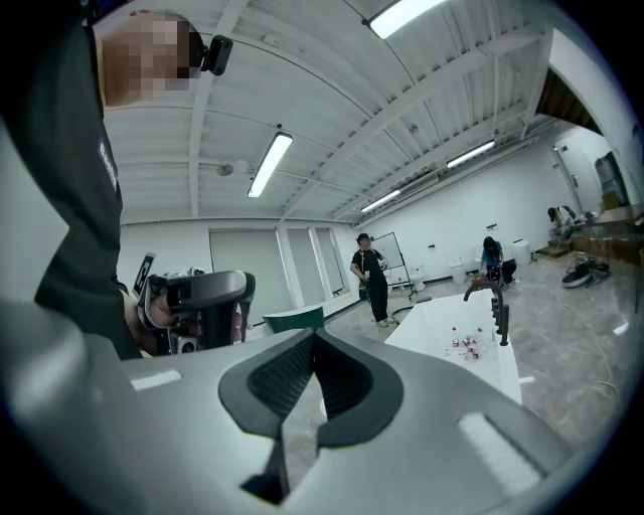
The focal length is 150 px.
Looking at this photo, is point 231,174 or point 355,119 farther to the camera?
point 231,174

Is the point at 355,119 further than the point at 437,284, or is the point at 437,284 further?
the point at 437,284

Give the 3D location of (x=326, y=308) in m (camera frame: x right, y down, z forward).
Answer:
(0.172, 1.482, 4.053)

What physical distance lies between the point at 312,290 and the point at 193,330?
161.36 inches

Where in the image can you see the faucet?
(481,286)

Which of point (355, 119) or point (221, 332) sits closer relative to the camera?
point (221, 332)

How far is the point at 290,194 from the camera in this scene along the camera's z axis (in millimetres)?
3204

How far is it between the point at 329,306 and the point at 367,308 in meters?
1.08

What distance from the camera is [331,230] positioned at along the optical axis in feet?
16.75

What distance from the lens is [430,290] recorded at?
3.54m

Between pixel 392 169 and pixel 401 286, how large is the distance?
362.6 cm

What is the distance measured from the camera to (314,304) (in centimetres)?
408.0

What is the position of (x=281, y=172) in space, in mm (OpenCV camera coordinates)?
(-637, -1343, 2276)

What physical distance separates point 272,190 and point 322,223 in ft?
7.65

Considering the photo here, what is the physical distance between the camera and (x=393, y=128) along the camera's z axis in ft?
6.12

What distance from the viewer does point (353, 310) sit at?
4.19 metres

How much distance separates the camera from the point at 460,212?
3.33 metres

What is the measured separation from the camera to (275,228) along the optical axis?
3944mm
